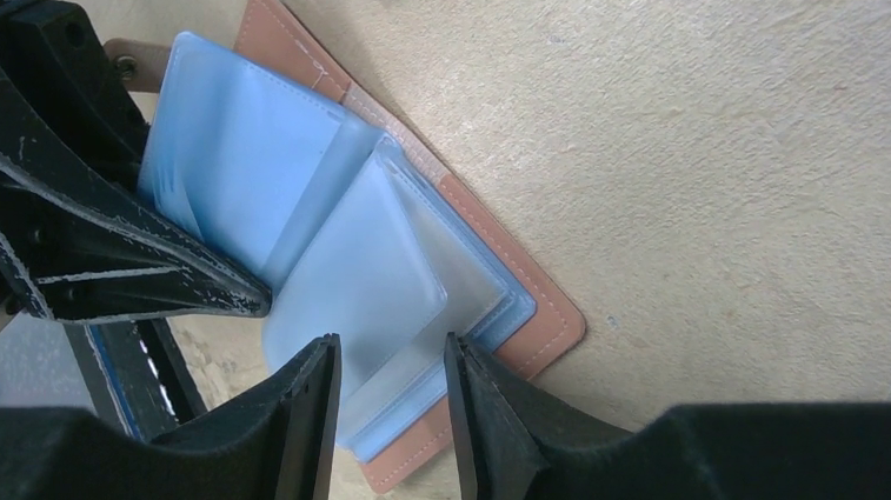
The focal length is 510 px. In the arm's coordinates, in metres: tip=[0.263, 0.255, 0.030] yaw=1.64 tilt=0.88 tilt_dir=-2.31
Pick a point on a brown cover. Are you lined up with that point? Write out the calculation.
Brown cover: at (276, 41)
Where the gripper would land if it went straight down: (420, 347)
Offset right in the picture ≈ -0.072 m
Offset up in the picture ≈ 0.101 m
Picture right, in the arm's axes = (cos(yaw), sin(yaw)) = (cos(1.64), sin(1.64)) = (-0.069, 0.998)
Picture up, in the arm's axes = (-sin(yaw), cos(yaw)) = (-0.998, -0.069)
Move = offset right × picture right + offset up × picture up = -0.072 × (-0.069, 0.998) + 0.101 × (-0.998, -0.069) = (-0.096, -0.079) m
New position = tip + move = (0.263, 0.255) + (-0.096, -0.079) = (0.167, 0.176) m
Distance to move = √((-0.096)² + (-0.079)²) = 0.124 m
Lined up (within 0.02 m)? 0.124 ≥ 0.02, so no
